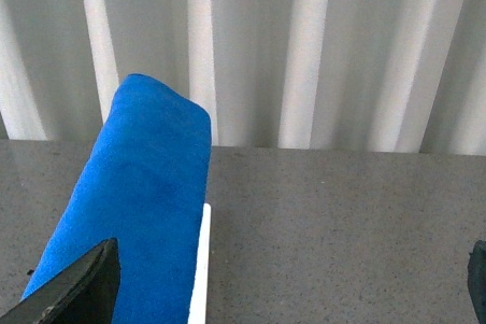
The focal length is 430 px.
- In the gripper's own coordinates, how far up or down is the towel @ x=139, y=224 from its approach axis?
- Go 10.5 cm down.
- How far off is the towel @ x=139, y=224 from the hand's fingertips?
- 20.1 cm in a straight line.
